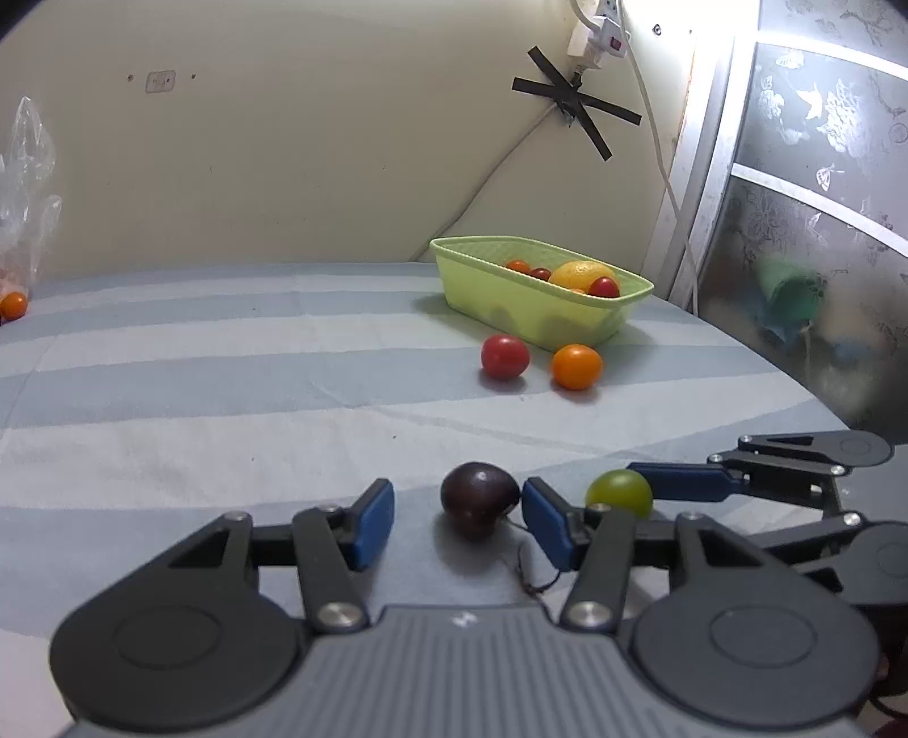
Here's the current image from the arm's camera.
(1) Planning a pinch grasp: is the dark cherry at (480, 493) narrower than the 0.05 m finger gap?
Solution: Yes.
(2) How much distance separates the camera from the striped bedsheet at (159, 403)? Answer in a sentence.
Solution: The z-distance from the camera to the striped bedsheet is 0.182 m.
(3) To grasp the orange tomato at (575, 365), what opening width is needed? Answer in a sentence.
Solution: The orange tomato at (575, 365) is roughly 0.032 m across.
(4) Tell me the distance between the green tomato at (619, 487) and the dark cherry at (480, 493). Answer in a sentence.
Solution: Measured in 3D, the distance from the green tomato at (619, 487) to the dark cherry at (480, 493) is 0.057 m.
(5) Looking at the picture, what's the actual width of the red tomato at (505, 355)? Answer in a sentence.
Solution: The real width of the red tomato at (505, 355) is roughly 0.030 m.
